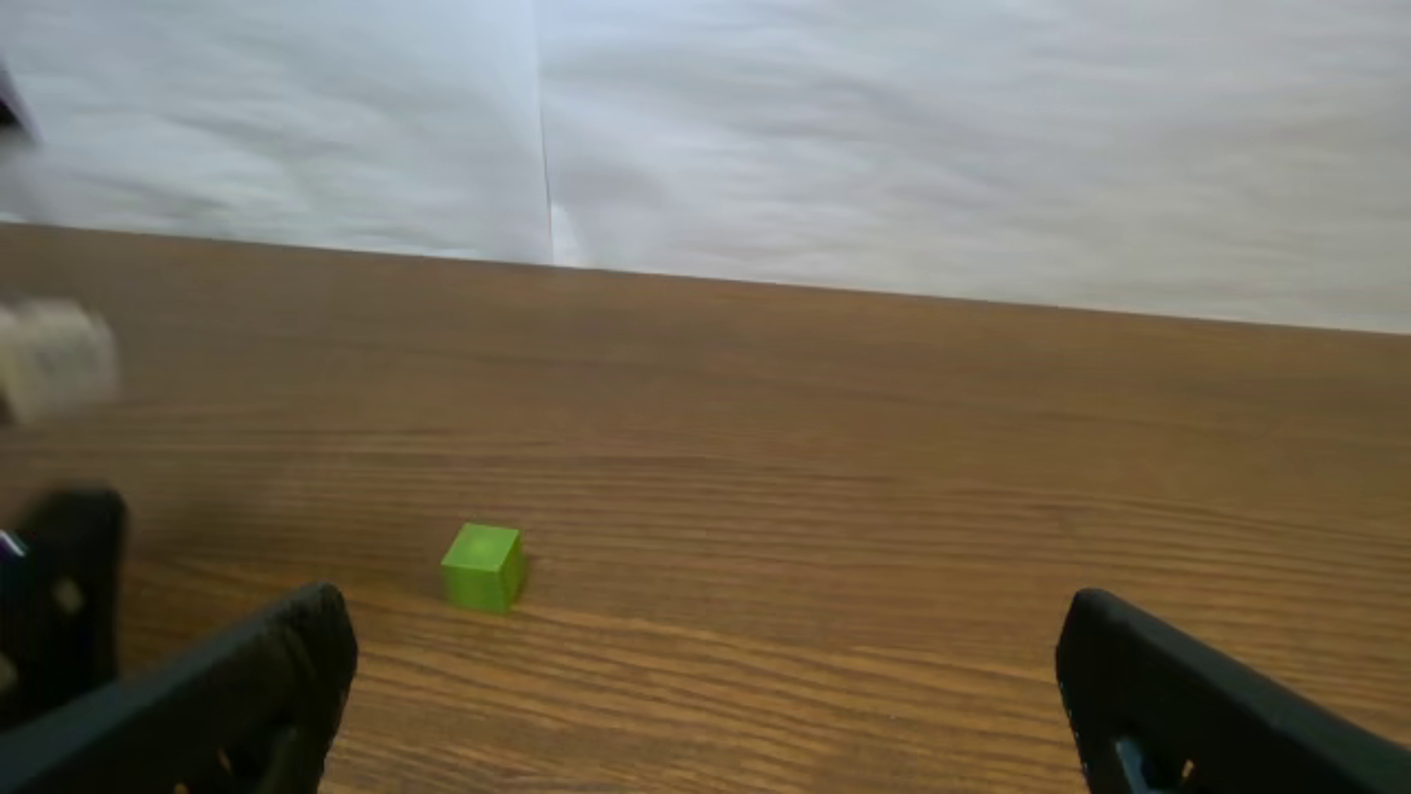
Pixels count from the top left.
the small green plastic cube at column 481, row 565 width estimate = 3.4 cm
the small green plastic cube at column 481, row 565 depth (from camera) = 30.4 cm
